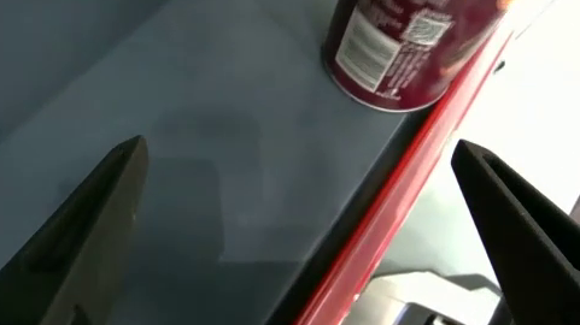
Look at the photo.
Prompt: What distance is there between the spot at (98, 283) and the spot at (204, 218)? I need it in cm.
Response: 7.6

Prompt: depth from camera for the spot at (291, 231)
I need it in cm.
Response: 16.2

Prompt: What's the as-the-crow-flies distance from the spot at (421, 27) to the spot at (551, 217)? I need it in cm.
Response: 8.3

